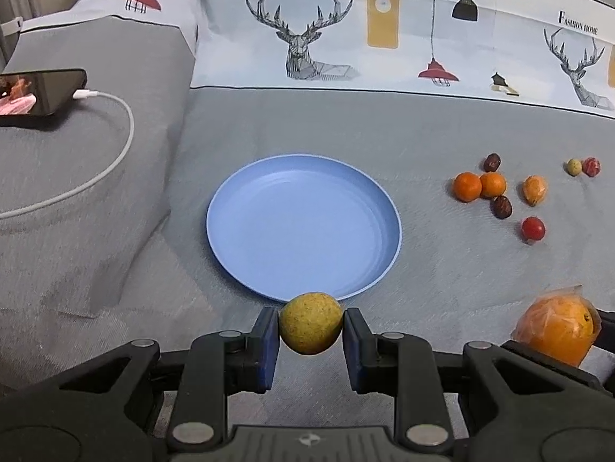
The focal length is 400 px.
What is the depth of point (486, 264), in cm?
40.6
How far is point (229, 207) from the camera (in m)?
0.41
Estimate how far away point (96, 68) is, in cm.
34.6
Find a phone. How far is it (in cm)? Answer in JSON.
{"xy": [14, 98], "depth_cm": 27.0}
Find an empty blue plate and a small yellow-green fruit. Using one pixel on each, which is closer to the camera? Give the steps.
Empty blue plate: pixel (304, 224), depth: about 41.8 cm
Small yellow-green fruit: pixel (310, 323), depth: about 13.4 cm
Comparison: 13.4 < 41.8
Answer: small yellow-green fruit
